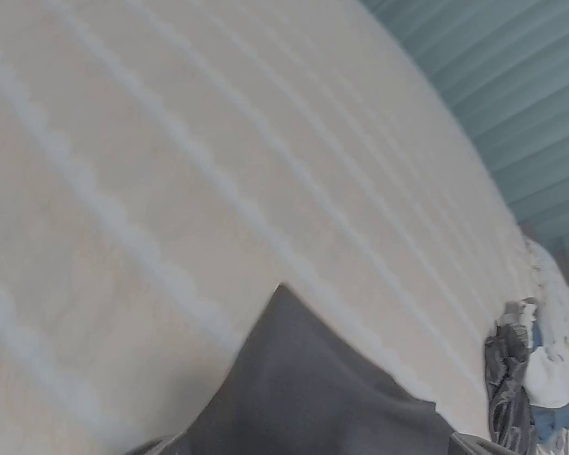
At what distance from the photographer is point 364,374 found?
7.00 inches

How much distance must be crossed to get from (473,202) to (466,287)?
12.74 inches

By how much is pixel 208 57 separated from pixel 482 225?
0.64 metres

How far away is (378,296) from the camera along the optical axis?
246 millimetres

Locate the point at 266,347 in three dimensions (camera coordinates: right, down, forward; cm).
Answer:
(-1.1, 6.6, 14.9)

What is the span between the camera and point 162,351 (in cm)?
13.1

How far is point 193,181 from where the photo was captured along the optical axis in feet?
0.63

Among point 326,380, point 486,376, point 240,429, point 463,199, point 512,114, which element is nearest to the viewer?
point 240,429

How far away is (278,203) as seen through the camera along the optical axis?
0.23 m

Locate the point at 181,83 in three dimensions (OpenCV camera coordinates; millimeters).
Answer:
(-85, -122, 228)

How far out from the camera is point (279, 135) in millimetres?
266

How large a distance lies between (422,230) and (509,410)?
300 millimetres

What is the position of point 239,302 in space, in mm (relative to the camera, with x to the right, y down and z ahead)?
(-29, 45, 169)

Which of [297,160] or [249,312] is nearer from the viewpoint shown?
[249,312]

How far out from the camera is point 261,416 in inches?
4.89

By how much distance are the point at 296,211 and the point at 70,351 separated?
0.18 m

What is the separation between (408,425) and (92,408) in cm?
21.5

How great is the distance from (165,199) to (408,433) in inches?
9.60

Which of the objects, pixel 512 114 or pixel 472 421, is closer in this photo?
pixel 472 421

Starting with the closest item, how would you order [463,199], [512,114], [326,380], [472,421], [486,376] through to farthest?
[326,380]
[472,421]
[486,376]
[463,199]
[512,114]

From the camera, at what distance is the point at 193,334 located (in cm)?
14.4

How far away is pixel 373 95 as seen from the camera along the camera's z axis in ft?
1.55

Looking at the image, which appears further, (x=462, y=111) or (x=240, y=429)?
(x=462, y=111)
